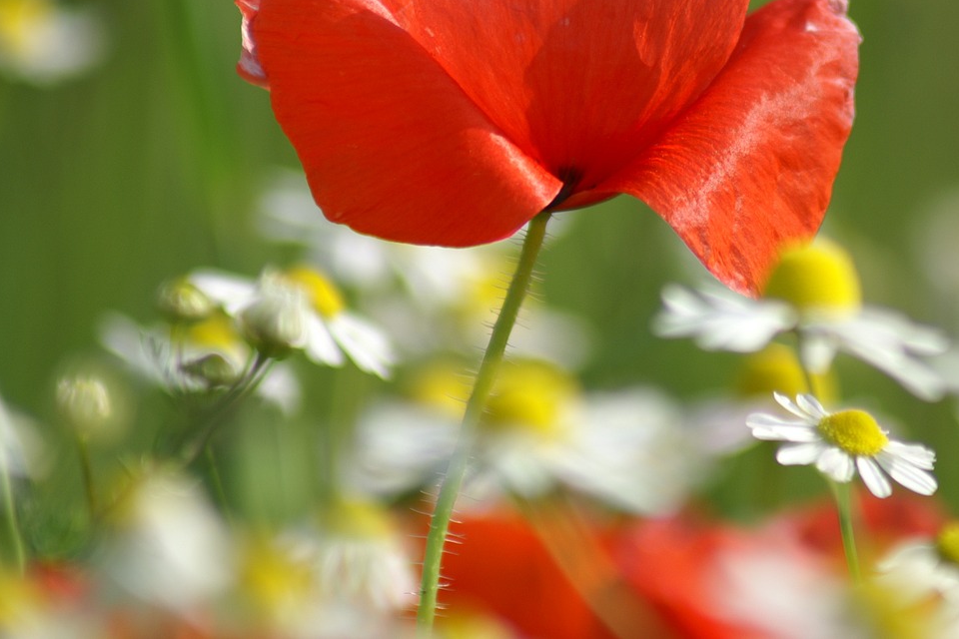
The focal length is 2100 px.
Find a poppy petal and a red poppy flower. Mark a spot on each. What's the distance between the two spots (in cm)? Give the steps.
Poppy petal: at (581, 25), depth: about 21.6 cm
Red poppy flower: at (553, 68), depth: about 21.7 cm
Difference across the image: about 0.5 cm
Depth difference = 21.7 - 21.6 = 0.1 cm
Straight-line distance = sqrt(difference across the image^2 + depth difference^2) = sqrt(0.5^2 + 0.1^2) = 0.5 cm
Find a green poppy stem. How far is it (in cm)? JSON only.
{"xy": [476, 416], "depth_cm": 20.5}
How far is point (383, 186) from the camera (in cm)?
20.7
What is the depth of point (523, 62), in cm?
21.7
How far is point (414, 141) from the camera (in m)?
0.21
